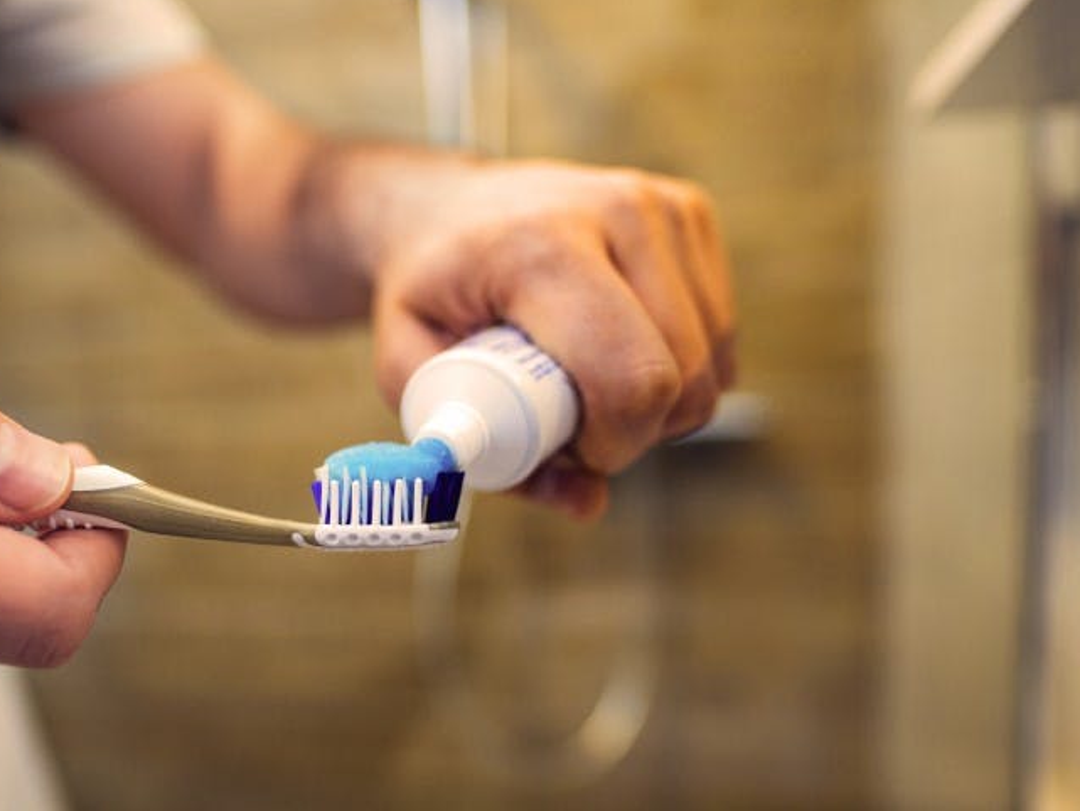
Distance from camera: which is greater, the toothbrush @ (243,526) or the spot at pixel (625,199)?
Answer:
The spot at pixel (625,199)
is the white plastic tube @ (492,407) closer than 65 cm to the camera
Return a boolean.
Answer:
True
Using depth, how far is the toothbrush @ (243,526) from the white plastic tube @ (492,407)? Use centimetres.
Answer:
6.7 cm
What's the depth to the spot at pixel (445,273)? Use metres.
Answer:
0.322 m
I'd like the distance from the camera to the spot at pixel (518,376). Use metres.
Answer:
0.290 m
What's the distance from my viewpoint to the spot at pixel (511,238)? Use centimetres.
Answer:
31.0 cm
